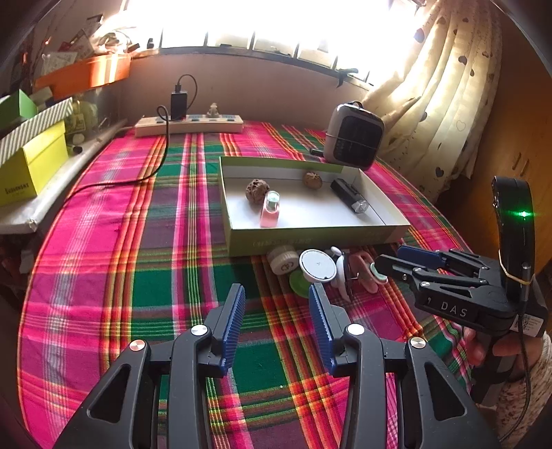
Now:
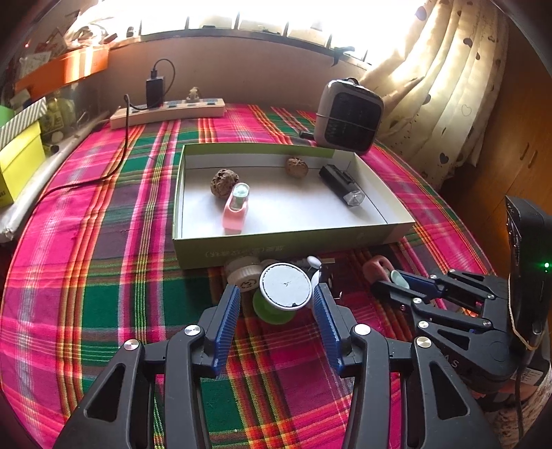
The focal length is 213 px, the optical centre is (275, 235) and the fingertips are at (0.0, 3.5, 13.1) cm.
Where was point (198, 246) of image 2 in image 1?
[249, 236]
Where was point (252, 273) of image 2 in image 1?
[292, 256]
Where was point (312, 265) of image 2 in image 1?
[335, 253]
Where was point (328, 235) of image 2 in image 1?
[345, 231]
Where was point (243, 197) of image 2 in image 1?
[275, 202]
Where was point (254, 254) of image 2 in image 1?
[290, 244]
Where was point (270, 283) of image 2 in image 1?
[307, 262]
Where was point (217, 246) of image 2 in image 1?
[263, 237]
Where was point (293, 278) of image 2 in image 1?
[323, 260]
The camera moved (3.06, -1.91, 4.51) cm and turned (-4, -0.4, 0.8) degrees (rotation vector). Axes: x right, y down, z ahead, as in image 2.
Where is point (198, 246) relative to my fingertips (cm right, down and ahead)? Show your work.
Same point in image 1: (249, 236)
Lens distortion: too large to triangulate
Depth by eye ≈ 13.5 cm
Right of the camera ≈ -5.1 cm
Down from the camera ≈ 0.7 cm
Offset = (right, down, depth) − fingertips = (-5.1, 0.7, 13.5) − (0.0, 3.5, 13.1) = (-5.1, -2.8, 0.4) cm
Between the fingers? no
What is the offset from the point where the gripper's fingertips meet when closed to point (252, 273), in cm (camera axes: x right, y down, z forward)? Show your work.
Same point in image 1: (292, 256)
Lens distortion: small
With the camera's turn undone = (292, 256) rotated by (4, 0.4, -0.8) degrees = (294, 241)
Parallax in x = 294 − 252 = 42 px
Pixels from centre = 294 − 275 = 19 px
Depth = (focal length × move right − pixels from centre × move ahead) ÷ parallax = (213 × 3.06 − 19 × 4.51) ÷ 42 = (651.78 − 85.69) ÷ 42 = 566.09 ÷ 42 = 13.5 cm
Right of the camera = (x − centre x) × depth ÷ focal length = (252 − 275) × 13.5 ÷ 213 = -1.5 cm
Down from the camera = (y − centre y) × depth ÷ focal length = (273 − 235) × 13.5 ÷ 213 = 2.4 cm
Offset = (right, down, depth) − fingertips = (-1.5, 2.4, 13.5) − (0.0, 3.5, 13.1) = (-1.5, -1.1, 0.4) cm
Between the fingers? maybe
